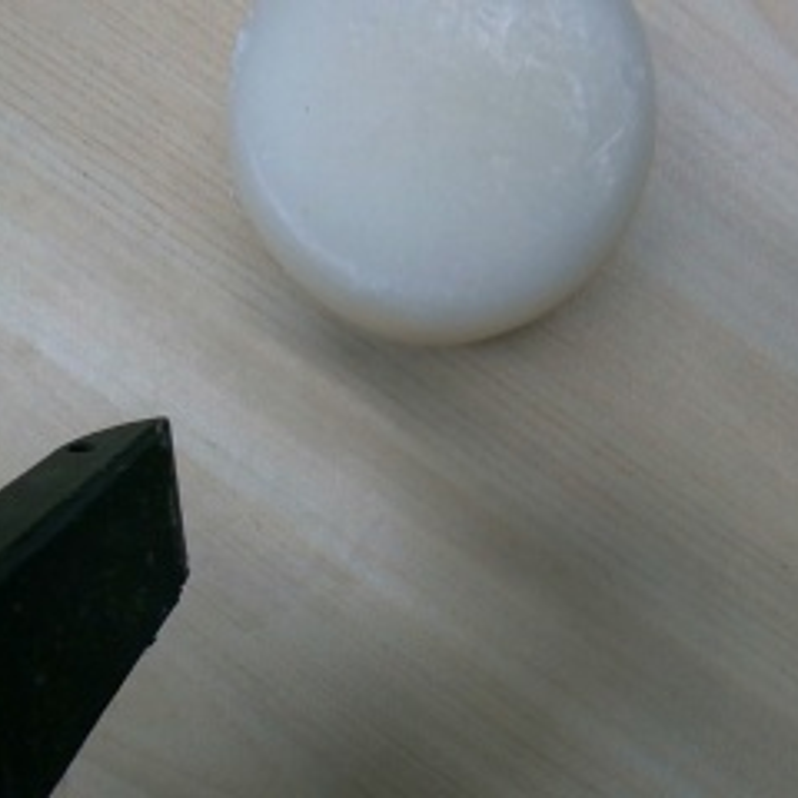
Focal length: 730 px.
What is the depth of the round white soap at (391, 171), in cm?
10.8
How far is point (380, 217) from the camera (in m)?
0.104
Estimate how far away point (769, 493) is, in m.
0.143
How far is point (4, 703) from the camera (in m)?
0.059
